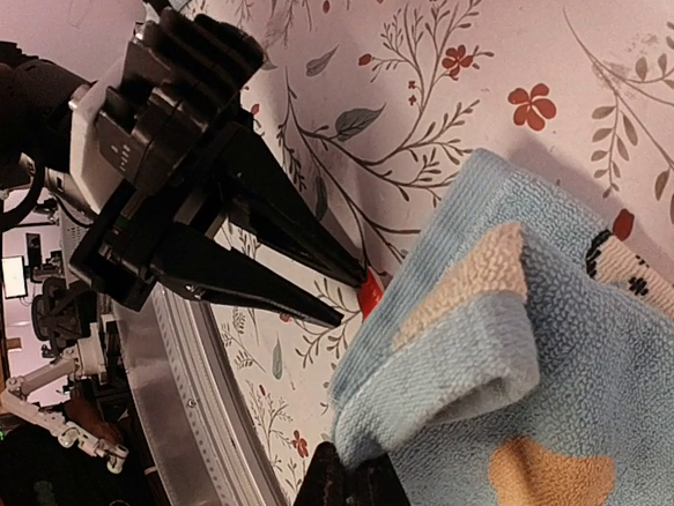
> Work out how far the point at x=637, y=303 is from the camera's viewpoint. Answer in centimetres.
7.6 centimetres
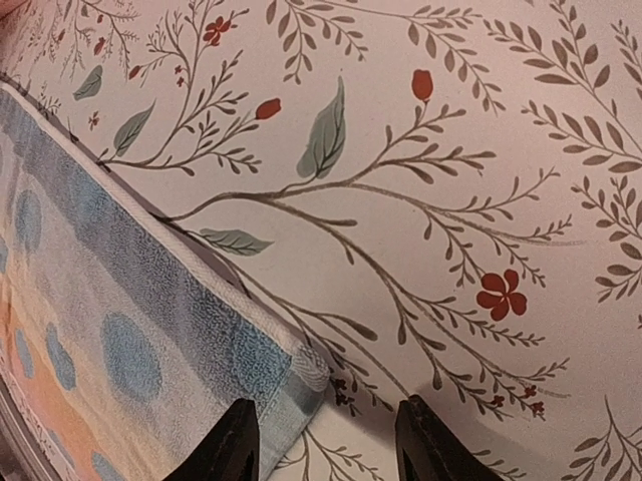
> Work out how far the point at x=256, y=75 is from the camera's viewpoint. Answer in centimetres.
10.9 centimetres
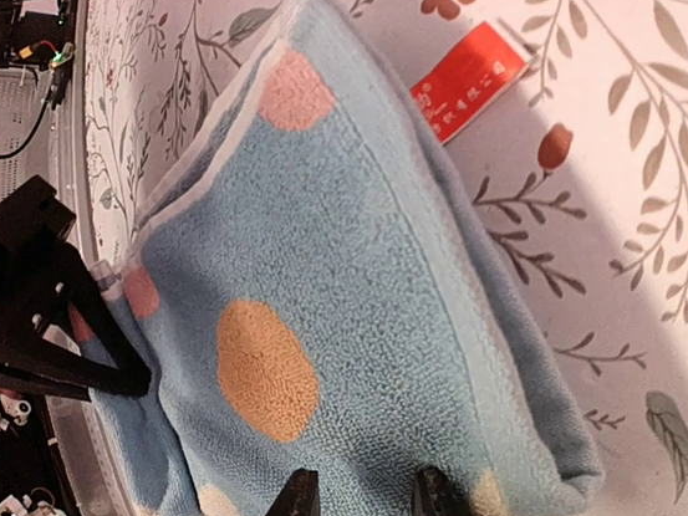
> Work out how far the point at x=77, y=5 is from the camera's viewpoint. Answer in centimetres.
36.5 centimetres
